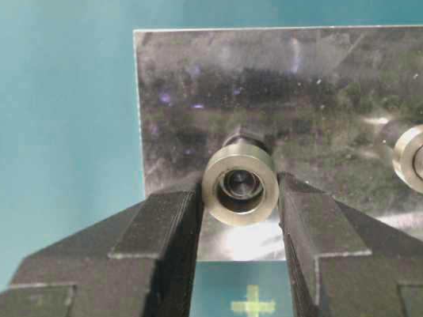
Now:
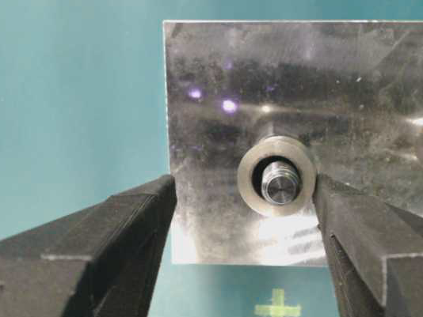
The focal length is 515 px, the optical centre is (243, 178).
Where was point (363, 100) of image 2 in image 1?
[323, 100]
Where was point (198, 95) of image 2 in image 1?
[168, 99]
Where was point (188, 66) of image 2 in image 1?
[158, 73]
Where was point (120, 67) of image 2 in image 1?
[95, 75]
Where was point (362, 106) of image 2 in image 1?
[323, 106]
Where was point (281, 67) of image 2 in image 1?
[246, 72]
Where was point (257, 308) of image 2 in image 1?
[233, 305]
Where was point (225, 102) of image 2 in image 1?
[194, 105]
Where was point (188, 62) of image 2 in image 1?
[158, 69]
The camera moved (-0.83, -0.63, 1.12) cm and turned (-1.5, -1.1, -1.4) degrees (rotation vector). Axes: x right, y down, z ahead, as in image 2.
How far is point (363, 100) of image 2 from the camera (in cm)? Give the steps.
Match in image 1: (323, 100)
Lens distortion: small
Corrected for the turn = (323, 100) rotated by (1.5, 1.1, 1.4) degrees = (336, 88)
Shift in x = 336 - 363 = -27 px
Pixels from centre = 336 - 243 = 93 px
Depth = (focal length · move right - pixels from centre · move ahead) / shift = (515 · (-0.83) - 93 · 1.12) / (-27) = (-427.45 - 104.16) / (-27) = -531.61 / (-27) = 19.7 cm
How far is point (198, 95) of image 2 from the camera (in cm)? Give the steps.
Match in image 1: (168, 99)
Lens distortion: small
Corrected for the turn = (168, 99) rotated by (1.5, 1.1, 1.4) degrees = (180, 84)
Shift in x = 180 - 198 = -18 px
Pixels from centre = 180 - 243 = -63 px
Depth = (focal length · move right - pixels from centre · move ahead) / shift = (515 · (-0.83) - (-63) · 1.12) / (-18) = (-427.45 - (-70.56)) / (-18) = -356.89 / (-18) = 19.8 cm
